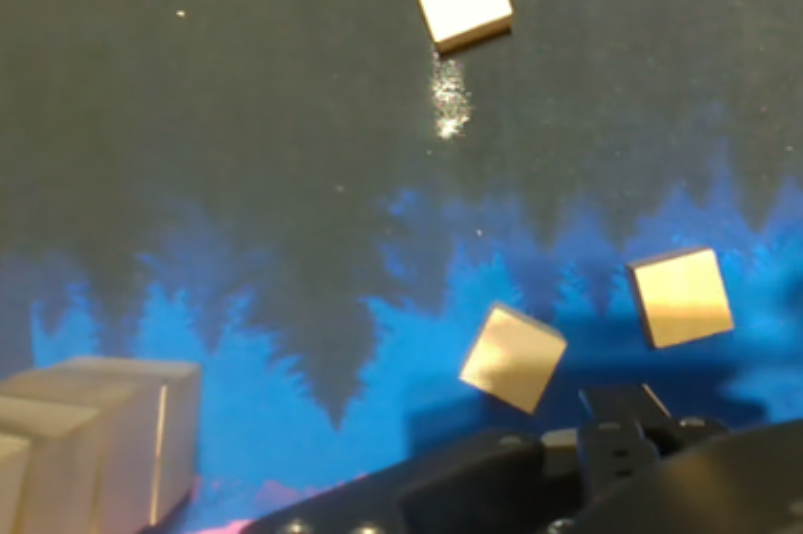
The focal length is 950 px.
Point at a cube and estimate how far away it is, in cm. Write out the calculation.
Pixel: (680, 292)
Endpoints: (669, 253), (691, 341)
Apparent span = sqrt((691 - 669)^2 + (341 - 253)^2) = 91 px
Real span ≈ 3.3 cm
Depth = focal length * real span / apparent span = 950 * 3.3 / 91 = 34.5 cm
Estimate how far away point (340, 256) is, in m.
0.377
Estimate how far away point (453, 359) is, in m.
0.375
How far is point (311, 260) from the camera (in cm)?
37.7
